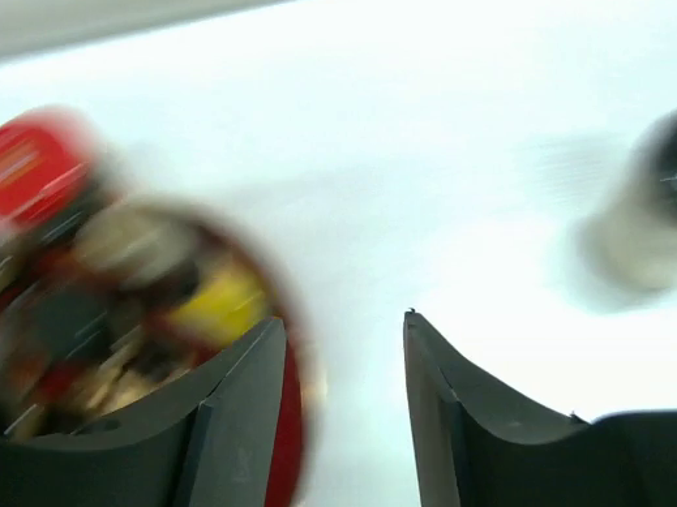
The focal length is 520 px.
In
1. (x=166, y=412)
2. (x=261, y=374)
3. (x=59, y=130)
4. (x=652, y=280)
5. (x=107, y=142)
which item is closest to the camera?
(x=166, y=412)

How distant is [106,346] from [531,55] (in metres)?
0.36

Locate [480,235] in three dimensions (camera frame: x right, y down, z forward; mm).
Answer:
(97, -12, 348)

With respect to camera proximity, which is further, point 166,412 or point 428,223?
point 428,223

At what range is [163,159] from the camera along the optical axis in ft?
1.39

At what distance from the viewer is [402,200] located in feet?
1.21

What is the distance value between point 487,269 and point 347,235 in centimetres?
9.9

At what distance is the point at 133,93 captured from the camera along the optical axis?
0.46 m

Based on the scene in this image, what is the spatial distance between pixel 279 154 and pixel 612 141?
0.24m

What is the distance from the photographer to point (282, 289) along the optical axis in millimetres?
359

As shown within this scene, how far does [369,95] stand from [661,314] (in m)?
0.26

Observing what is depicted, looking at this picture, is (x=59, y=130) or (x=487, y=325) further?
(x=487, y=325)

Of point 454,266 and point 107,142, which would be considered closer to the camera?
point 454,266

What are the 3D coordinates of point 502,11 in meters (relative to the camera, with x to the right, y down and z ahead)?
(0.136, -0.201, 0.420)

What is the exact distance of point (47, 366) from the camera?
25.9 centimetres

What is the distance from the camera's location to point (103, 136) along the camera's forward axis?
444 millimetres

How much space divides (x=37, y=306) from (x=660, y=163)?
308mm

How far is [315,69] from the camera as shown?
43.0 centimetres

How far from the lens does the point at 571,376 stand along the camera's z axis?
302 mm

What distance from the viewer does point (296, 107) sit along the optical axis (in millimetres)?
418

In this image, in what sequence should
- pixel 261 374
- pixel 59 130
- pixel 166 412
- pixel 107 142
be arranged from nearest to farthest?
pixel 166 412 → pixel 261 374 → pixel 59 130 → pixel 107 142

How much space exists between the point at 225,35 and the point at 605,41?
0.32 m

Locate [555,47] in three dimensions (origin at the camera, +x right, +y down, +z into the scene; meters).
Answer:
(0.170, -0.162, 0.397)
